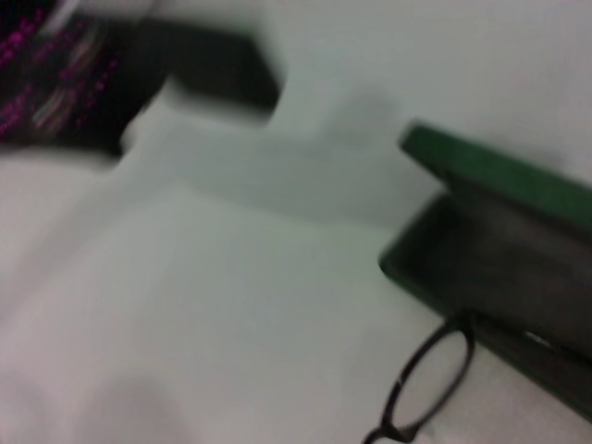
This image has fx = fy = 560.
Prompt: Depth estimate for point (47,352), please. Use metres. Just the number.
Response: 0.411

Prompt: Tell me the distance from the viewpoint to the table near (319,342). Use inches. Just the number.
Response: 12.3

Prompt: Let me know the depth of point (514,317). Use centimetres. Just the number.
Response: 27.5

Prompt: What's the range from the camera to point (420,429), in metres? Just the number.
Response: 0.268

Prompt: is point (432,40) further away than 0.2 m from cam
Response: yes

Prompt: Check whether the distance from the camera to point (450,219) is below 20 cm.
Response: no

